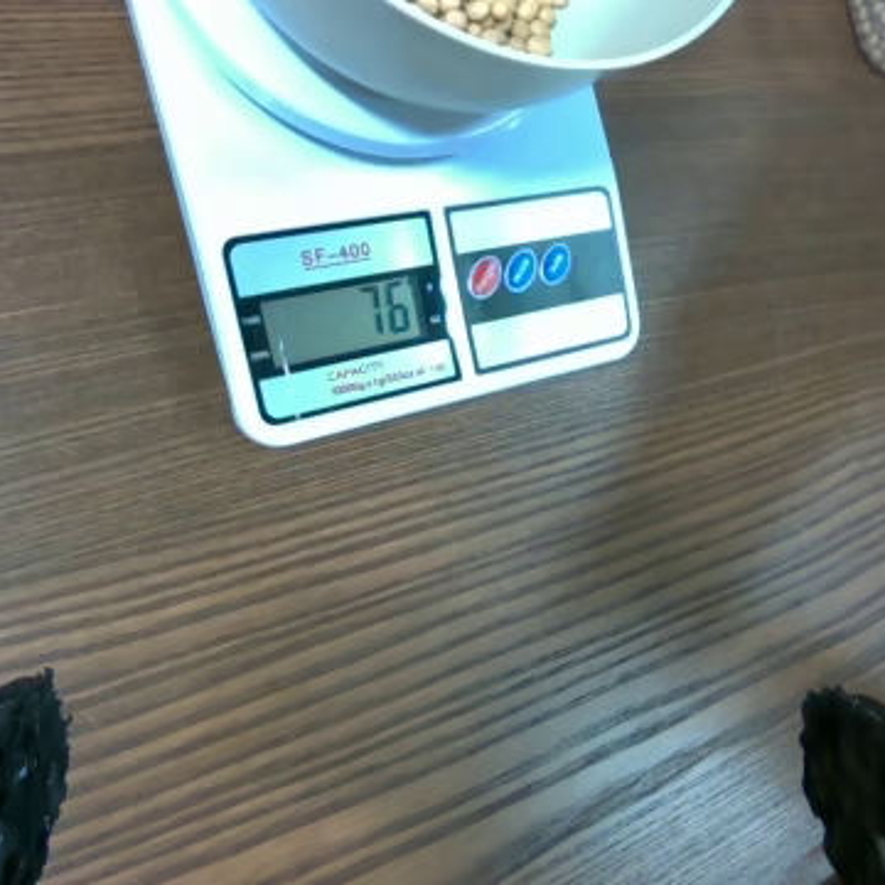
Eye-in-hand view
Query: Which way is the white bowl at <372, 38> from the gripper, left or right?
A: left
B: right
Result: A: left
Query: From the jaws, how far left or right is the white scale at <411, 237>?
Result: 1.4cm to the left
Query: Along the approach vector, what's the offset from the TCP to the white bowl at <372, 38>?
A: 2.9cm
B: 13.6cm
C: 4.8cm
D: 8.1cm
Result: B: 13.6cm
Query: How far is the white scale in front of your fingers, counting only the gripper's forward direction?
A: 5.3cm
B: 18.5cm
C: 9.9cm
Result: B: 18.5cm
